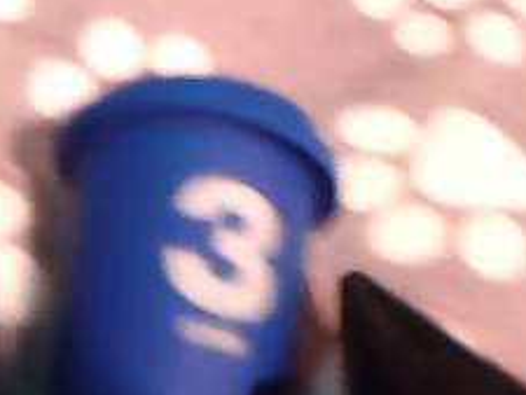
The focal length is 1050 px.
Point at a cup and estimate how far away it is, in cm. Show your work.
Pixel: (199, 174)
Opposite edges: (68, 284), (302, 289)
Size in pixels = √((302 − 68)² + (289 − 284)²) = 234 px
Actual size ≈ 2.7 cm
Distance from the camera = focal length × actual size / size in pixels = 1050 × 2.7 / 234 = 12.1 cm
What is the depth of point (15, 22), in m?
0.171
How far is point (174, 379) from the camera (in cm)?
11.0
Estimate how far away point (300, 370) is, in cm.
13.5
